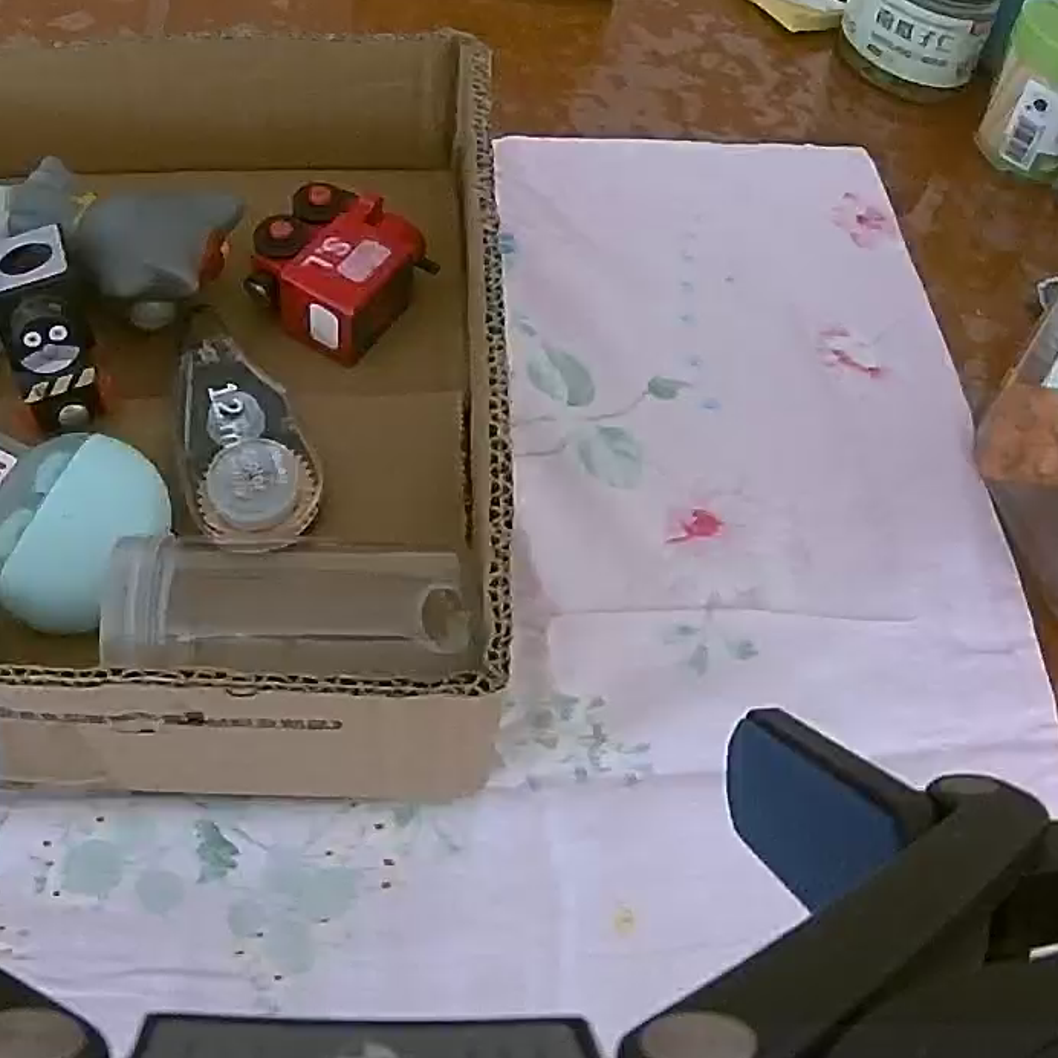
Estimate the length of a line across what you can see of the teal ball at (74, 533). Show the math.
Physical span ≈ 5.8 cm
Endpoints: (23, 622), (126, 443)
Span in pixels = √((126 − 23)² + (622 − 443)²) = 207 px
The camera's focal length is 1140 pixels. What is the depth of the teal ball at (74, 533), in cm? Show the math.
Distance from the camera = focal length × physical span ÷ span in pixels = 1140 × 5.8 ÷ 207 = 31.9 cm
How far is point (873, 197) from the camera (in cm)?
43.4
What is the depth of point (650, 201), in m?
0.43
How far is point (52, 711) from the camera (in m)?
0.25
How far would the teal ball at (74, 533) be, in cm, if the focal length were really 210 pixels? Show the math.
Distance from the camera = focal length × physical span ÷ span in pixels = 210 × 5.8 ÷ 207 = 5.9 cm
